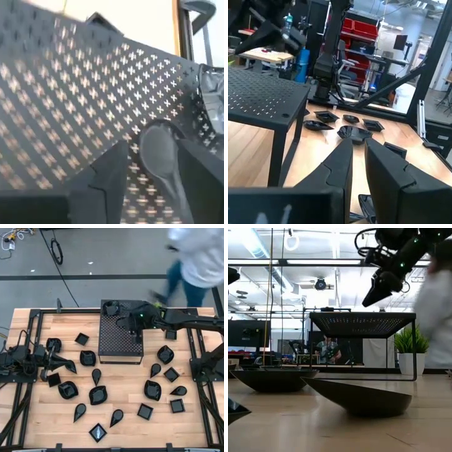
* **the small glossy black teardrop plate at [159, 152] relative to gripper:** 1.0 cm right, 3.6 cm down, 5.4 cm forward
